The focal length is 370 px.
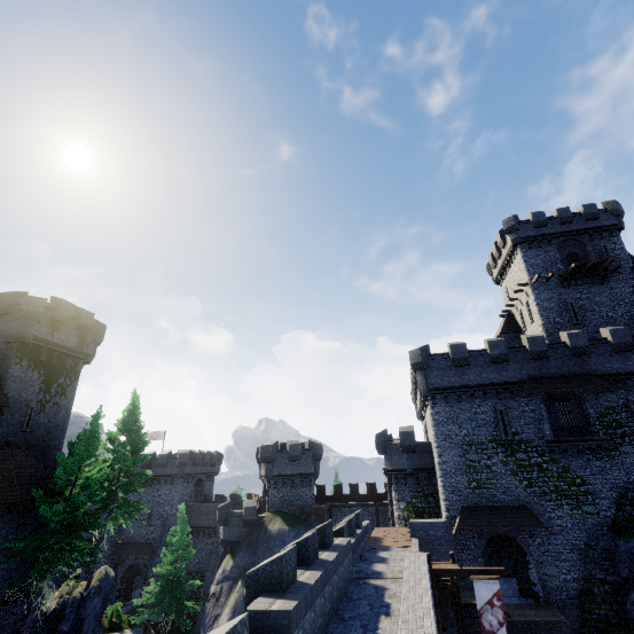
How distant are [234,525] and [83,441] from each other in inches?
811

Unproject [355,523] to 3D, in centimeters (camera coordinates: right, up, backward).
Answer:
(276, -1402, -2563)

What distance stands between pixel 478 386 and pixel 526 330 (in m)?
15.0

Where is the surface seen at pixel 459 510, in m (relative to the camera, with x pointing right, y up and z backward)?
(10.37, -13.95, -26.70)

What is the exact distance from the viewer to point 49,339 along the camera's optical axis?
30.8 m

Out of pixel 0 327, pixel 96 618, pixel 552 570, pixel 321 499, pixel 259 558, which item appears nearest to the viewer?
pixel 552 570

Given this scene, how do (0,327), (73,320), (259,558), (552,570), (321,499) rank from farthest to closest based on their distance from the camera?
(321,499) > (259,558) > (73,320) > (0,327) > (552,570)

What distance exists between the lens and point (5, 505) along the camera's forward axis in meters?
24.4

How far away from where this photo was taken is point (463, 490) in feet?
88.8

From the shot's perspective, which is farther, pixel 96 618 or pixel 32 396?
pixel 32 396

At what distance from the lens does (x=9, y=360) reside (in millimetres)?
28857

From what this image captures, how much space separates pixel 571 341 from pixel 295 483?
31.3 metres

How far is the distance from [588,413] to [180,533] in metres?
37.9

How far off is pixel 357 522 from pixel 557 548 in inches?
532

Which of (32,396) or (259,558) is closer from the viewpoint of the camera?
(32,396)

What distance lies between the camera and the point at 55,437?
31.4m

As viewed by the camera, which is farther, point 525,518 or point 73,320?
point 73,320

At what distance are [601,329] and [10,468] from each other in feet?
144

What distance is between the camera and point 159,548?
49020mm

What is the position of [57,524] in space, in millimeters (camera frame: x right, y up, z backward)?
(-16434, -13173, -24972)

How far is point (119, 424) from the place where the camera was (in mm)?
31822

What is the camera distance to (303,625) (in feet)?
35.0

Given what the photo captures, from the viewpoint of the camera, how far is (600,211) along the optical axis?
36701 millimetres
